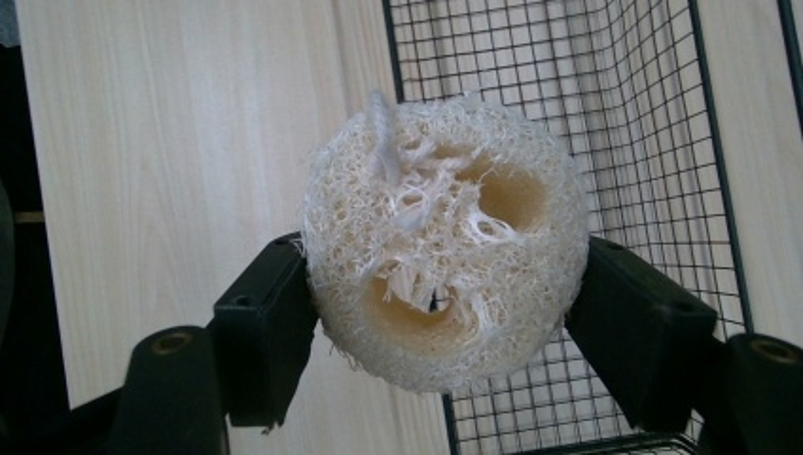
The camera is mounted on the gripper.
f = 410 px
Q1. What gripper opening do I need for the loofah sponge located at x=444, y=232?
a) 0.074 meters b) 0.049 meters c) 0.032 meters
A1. b

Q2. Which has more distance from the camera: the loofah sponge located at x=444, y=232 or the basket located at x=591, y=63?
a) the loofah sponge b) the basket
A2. b

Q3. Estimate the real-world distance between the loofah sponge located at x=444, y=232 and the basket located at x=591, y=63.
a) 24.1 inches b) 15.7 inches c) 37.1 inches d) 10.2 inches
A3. d

